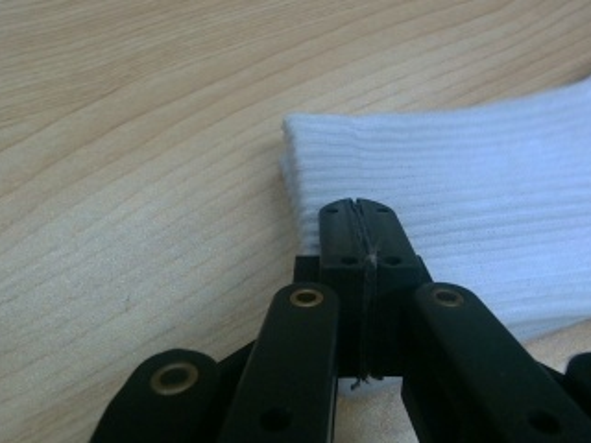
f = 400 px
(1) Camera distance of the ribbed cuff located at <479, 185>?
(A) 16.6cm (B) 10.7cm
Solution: B
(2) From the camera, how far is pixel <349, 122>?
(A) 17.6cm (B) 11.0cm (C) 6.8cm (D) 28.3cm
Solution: B
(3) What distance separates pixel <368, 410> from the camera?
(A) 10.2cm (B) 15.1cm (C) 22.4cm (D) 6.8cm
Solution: A
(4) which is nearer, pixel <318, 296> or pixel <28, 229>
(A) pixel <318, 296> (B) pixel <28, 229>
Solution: A
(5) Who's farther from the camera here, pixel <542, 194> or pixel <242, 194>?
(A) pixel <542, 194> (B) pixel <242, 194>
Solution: B
